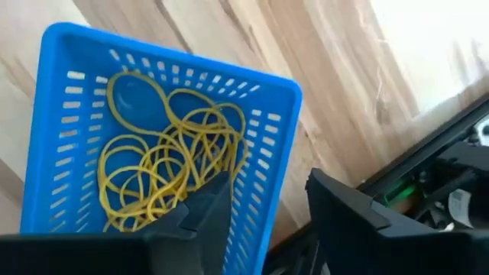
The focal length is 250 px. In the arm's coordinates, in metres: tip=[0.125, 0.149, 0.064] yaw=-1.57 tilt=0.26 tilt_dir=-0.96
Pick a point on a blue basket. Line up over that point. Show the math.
Blue basket: at (85, 53)
Going straight down, the gripper lands at: (247, 149)
Error right in the image ≈ -0.079 m
Error up in the image ≈ 0.055 m
Image right, in the arm's axes = (cos(yaw), sin(yaw)) = (cos(-1.57), sin(-1.57)) = (0.001, -1.000)
Image up, in the arm's axes = (-sin(yaw), cos(yaw)) = (1.000, 0.001)
Move = error right × image right + error up × image up = -0.079 × (0.001, -1.000) + 0.055 × (1.000, 0.001) = (0.055, 0.079) m
New position = tip + move = (0.125, 0.149) + (0.055, 0.079) = (0.180, 0.228) m
Distance to move = √(0.055² + 0.079²) = 0.096 m
Lined up before moving (within 0.02 m)? 0.096 ≥ 0.02, so no
